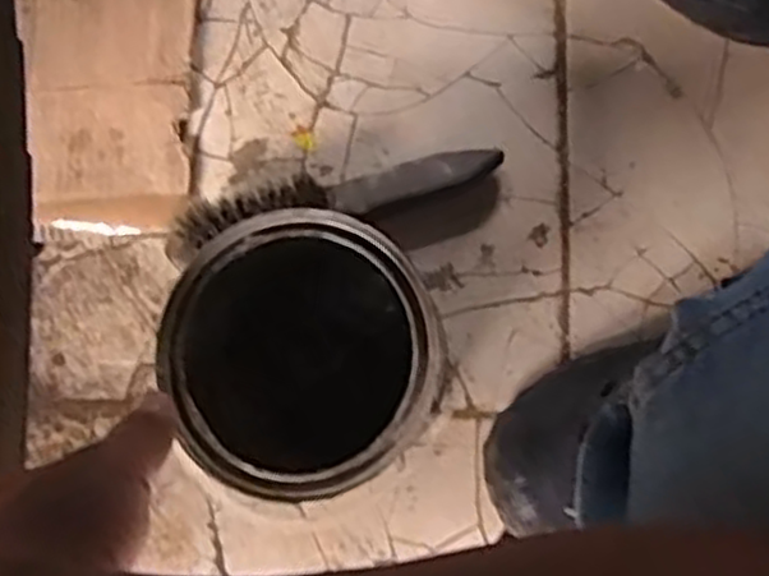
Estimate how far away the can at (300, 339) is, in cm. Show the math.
Edge pixels: (294, 208), (294, 506)
Actual size ~ 18.4 cm
Size in pixels = 506 - 208 = 298 px
Focal length ~ 900 px
Distance from the camera = focal length * actual size / size in pixels = 900 * 18.4 / 298 = 55.6 cm
